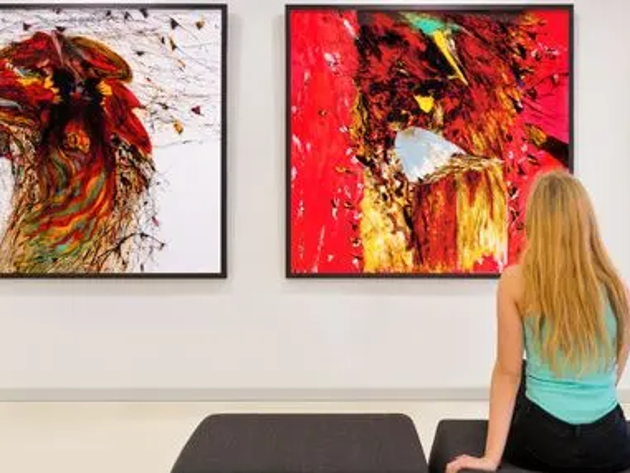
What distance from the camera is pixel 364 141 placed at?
20.7ft

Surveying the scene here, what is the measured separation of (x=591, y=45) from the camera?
644cm

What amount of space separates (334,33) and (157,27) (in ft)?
3.93

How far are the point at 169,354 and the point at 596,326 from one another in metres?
3.94

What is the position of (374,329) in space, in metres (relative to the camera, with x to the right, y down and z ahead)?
(0.41, 0.64, 6.34)

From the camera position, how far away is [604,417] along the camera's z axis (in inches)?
115

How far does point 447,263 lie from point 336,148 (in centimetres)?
109

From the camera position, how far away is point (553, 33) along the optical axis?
20.9 feet

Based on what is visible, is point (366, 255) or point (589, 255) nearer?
point (589, 255)

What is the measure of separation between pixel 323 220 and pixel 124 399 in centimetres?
184

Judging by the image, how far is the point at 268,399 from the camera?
631 centimetres

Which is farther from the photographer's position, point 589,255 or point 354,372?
point 354,372

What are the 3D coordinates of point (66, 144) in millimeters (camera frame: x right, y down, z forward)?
(-1679, -618, 6301)

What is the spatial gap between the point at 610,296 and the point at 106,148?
4.15 m

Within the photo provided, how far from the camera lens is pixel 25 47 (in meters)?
6.35

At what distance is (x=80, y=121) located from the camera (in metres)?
6.31

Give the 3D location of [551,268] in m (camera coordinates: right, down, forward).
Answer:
(0.75, 0.10, 2.92)

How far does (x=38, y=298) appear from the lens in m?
6.34

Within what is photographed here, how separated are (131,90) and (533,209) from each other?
156 inches

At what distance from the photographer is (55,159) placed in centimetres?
629
